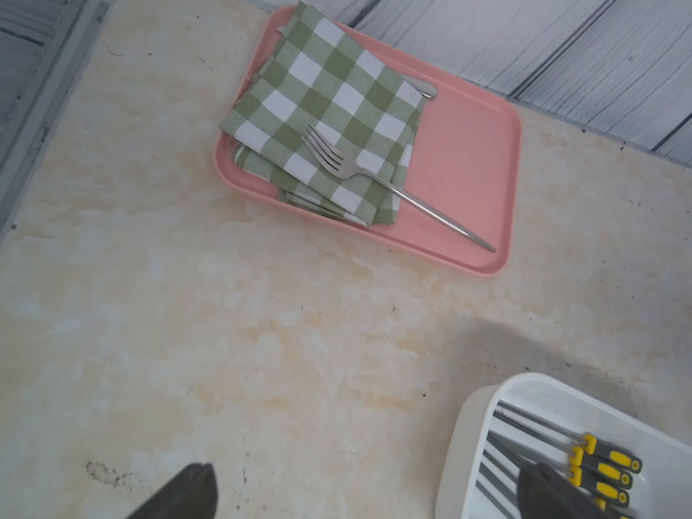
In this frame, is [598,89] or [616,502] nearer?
[616,502]

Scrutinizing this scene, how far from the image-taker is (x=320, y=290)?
0.299 m

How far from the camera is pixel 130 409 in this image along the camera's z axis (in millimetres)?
242

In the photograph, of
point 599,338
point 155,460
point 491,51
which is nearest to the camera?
point 155,460

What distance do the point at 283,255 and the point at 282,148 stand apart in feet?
0.312

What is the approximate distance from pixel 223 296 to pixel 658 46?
538 millimetres

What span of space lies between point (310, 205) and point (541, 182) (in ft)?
0.954

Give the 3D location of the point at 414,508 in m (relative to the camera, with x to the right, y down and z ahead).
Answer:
(0.058, 0.196, 0.258)

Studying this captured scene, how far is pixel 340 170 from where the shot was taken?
324 millimetres

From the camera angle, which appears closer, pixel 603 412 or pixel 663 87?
pixel 603 412

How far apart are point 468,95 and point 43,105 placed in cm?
43.8

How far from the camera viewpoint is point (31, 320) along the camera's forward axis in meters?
0.249

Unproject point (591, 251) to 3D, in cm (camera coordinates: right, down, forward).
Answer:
(29.5, -0.9, 38.4)

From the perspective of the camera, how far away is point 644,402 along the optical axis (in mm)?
335

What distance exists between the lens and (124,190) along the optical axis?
0.961 ft

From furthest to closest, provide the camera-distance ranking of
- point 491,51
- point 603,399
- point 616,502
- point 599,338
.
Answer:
point 491,51 > point 599,338 > point 603,399 > point 616,502

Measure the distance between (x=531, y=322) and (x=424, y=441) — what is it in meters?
0.166

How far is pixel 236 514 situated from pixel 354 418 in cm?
11.0

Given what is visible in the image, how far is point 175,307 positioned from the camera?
0.890 feet

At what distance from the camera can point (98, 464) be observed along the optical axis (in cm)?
22.8

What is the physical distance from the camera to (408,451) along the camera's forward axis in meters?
0.271

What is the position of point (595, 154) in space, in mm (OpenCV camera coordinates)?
(337, -132, 440)

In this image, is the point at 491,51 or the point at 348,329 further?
the point at 491,51
